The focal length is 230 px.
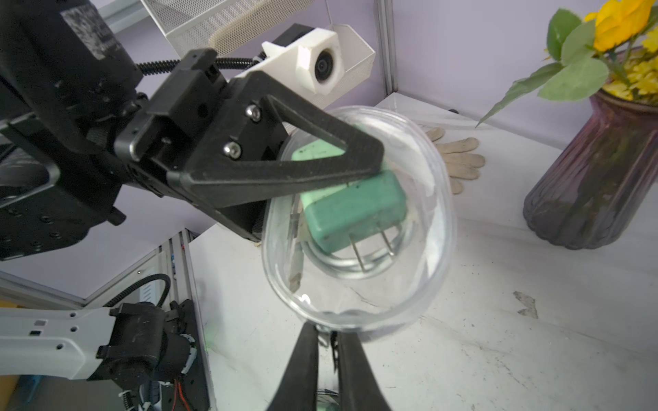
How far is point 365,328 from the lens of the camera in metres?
0.077

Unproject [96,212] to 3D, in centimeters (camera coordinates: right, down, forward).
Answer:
(-15.6, 0.7, 15.7)

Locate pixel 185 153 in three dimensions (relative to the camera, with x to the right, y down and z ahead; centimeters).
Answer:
(-6.1, -1.9, 10.1)

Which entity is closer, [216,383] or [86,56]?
[86,56]

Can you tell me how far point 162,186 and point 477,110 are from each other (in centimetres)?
64.5

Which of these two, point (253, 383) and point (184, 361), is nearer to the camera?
point (253, 383)

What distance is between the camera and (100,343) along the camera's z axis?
287mm

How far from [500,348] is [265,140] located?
14.28 inches

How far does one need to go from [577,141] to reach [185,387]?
0.621 m

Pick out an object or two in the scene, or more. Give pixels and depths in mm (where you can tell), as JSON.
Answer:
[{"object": "mint green plug adapter", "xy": [352, 210], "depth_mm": 91}, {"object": "coiled white cable", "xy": [359, 264]}]

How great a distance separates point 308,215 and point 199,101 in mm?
70

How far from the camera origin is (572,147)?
0.869ft

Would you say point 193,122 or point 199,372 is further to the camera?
point 199,372

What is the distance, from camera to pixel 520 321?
0.975 ft

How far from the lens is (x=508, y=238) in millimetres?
359

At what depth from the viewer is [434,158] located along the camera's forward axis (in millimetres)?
100

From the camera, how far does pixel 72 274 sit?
538 mm

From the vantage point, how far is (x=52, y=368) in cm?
25.6
